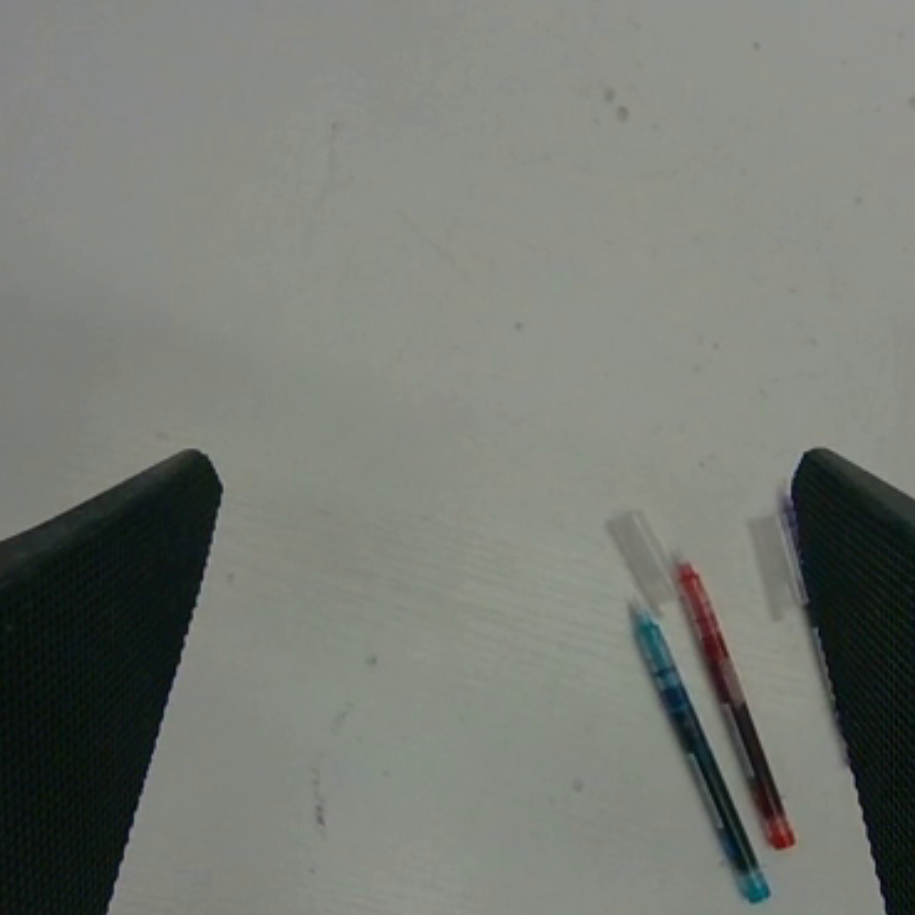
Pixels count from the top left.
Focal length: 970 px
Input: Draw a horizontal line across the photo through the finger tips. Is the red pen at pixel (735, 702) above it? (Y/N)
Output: N.
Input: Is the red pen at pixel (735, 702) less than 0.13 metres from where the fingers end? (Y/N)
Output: N.
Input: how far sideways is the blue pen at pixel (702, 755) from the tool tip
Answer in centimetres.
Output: Right 7.0 centimetres.
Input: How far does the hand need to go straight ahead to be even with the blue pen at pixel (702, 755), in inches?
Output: 2.2 inches.
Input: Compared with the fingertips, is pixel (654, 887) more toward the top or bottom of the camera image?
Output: Bottom.
